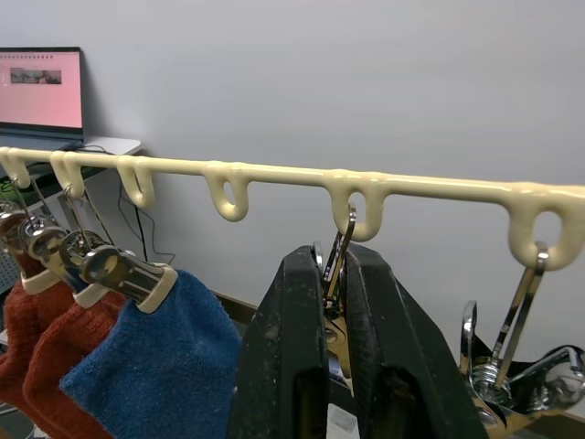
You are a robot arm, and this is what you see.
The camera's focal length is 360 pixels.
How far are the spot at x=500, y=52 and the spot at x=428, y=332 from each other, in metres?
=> about 0.648 m
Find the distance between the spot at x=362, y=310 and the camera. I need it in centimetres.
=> about 7.3 cm
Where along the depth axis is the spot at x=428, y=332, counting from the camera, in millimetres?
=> about 68 mm
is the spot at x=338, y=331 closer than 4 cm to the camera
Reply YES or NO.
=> NO
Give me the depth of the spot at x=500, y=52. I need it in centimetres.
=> about 56.5 cm
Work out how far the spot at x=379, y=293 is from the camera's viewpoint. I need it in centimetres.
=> about 7.4 cm
